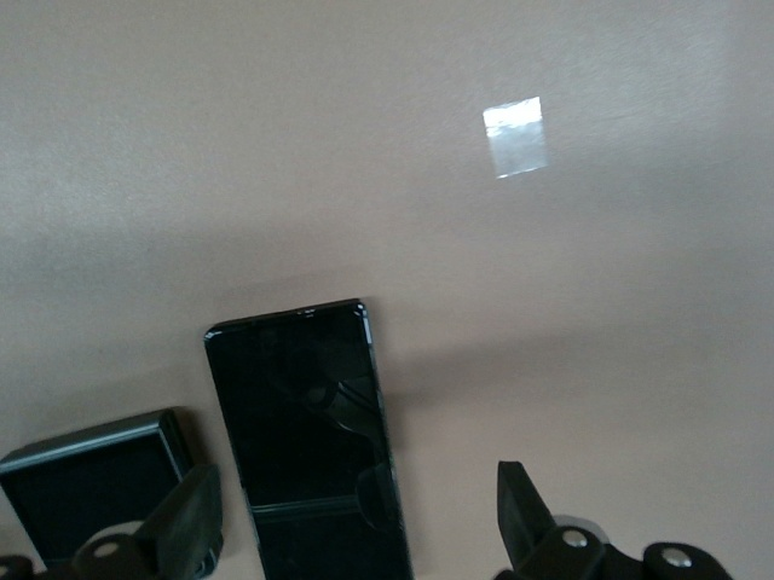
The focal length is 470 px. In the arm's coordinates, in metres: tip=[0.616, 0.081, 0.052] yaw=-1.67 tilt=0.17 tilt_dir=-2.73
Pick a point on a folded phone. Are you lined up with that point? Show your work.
Folded phone: pixel (91, 483)
Where the gripper would land: (358, 409)
Offset right in the image ≈ -0.121 m
Offset up in the image ≈ -0.028 m
Image right, in the arm's axes = (cos(yaw), sin(yaw)) = (cos(-1.67), sin(-1.67)) = (-0.099, -0.995)
Image up, in the arm's axes = (-sin(yaw), cos(yaw)) = (0.995, -0.099)
Move = offset right × image right + offset up × image up = -0.121 × (-0.099, -0.995) + (-0.028) × (0.995, -0.099) = (-0.016, 0.123) m
Goal = tip + move = (0.616, 0.081) + (-0.016, 0.123) = (0.600, 0.204) m
Distance to move = √((-0.016)² + 0.123²) = 0.124 m
Lined up (within 0.02 m)? 0.124 ≥ 0.02, so no
